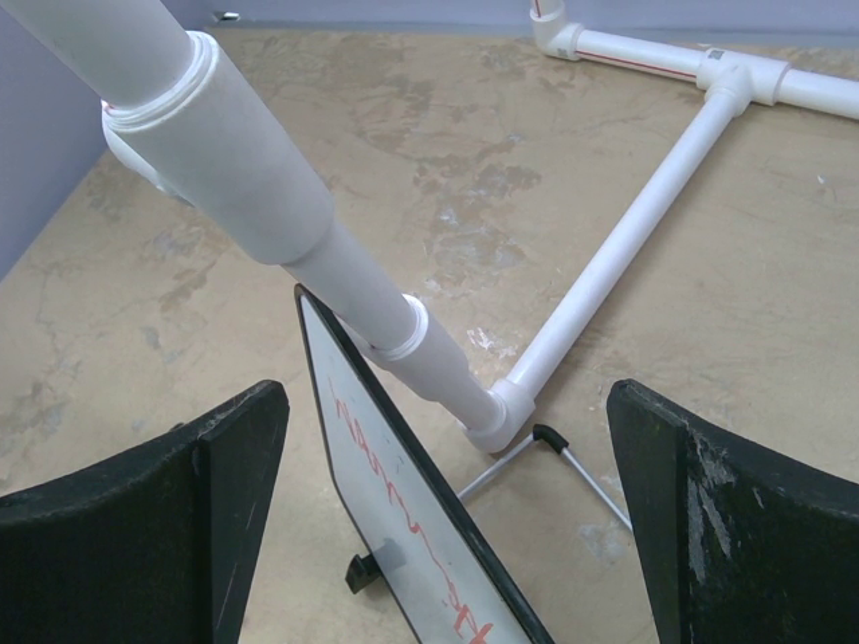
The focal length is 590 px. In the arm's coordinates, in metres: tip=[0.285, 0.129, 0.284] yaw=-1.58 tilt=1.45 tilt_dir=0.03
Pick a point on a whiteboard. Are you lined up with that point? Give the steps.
Whiteboard: pixel (465, 607)
Going straight down, the gripper lands at: (584, 616)
Gap right in the image ≈ -0.027 m
Gap up in the image ≈ -0.021 m
Image right, in the arm's axes = (cos(yaw), sin(yaw)) = (cos(-1.58), sin(-1.58)) = (-0.009, -1.000)
Image up, in the arm's axes = (-sin(yaw), cos(yaw)) = (1.000, -0.009)
Move = gap right · image right + gap up · image up = -0.027 · (-0.009, -1.000) + (-0.021) · (1.000, -0.009) = (-0.021, 0.027) m
New position = tip + move = (0.285, 0.129) + (-0.021, 0.027) = (0.264, 0.156) m
Length of the move = √((-0.021)² + 0.027²) = 0.034 m
Lined up (within 0.02 m)? 0.034 ≥ 0.02, so no
